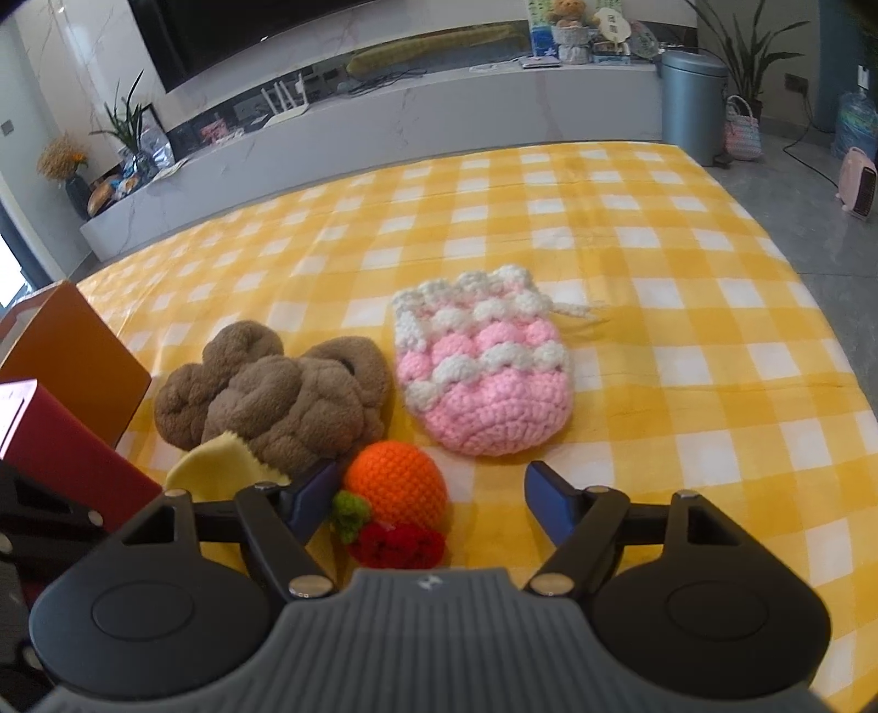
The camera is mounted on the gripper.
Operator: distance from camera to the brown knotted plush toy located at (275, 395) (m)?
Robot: around 0.151 m
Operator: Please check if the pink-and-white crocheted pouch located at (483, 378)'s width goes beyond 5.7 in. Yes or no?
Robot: no
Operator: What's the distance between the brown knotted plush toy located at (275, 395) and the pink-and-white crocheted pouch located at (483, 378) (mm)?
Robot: around 84 mm
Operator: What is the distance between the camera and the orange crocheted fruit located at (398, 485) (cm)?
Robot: around 12.3 cm
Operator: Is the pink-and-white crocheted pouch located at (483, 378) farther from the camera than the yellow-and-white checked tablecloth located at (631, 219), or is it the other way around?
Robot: the yellow-and-white checked tablecloth
